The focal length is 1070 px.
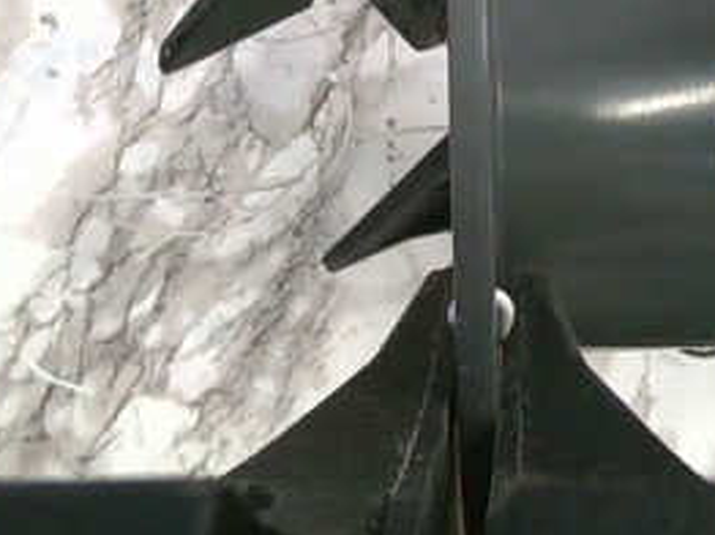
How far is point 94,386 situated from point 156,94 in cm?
13.5

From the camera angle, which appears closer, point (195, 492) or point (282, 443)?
point (195, 492)

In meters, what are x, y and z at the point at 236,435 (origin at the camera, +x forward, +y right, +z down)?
(0.486, -0.050, 0.071)

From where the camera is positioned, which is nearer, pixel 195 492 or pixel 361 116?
pixel 195 492

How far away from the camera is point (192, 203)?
0.504 m

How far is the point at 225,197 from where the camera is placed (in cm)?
51.0

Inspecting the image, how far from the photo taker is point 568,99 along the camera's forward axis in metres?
0.147

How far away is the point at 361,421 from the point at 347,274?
0.429 metres

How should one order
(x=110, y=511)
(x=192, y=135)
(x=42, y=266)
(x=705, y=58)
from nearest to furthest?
(x=110, y=511)
(x=705, y=58)
(x=42, y=266)
(x=192, y=135)

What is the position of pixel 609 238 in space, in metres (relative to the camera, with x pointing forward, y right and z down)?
(0.152, 0.036, -0.004)

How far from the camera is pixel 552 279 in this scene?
0.156m

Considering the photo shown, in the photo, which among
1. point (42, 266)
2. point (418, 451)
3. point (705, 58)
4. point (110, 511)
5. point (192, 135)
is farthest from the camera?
point (192, 135)

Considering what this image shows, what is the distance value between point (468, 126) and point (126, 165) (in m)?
0.418

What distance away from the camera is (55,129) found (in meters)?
0.490

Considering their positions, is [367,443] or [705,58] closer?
[367,443]

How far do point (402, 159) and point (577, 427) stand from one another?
0.464 meters

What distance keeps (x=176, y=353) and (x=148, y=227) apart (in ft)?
0.186

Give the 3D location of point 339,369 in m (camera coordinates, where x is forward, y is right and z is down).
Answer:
(0.510, -0.007, 0.046)

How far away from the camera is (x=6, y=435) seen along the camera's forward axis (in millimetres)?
455

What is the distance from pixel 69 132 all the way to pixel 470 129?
0.421 metres

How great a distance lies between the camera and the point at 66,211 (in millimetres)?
483

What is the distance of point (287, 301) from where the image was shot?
50.9 cm

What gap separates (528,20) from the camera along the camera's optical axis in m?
0.150
